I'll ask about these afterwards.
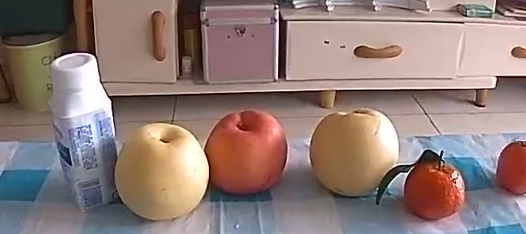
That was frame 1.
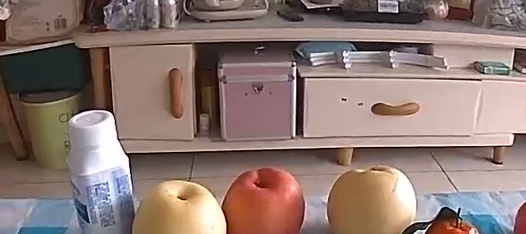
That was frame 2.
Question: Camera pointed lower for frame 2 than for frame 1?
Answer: No

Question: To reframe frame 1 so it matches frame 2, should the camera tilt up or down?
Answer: Up

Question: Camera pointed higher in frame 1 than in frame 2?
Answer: No

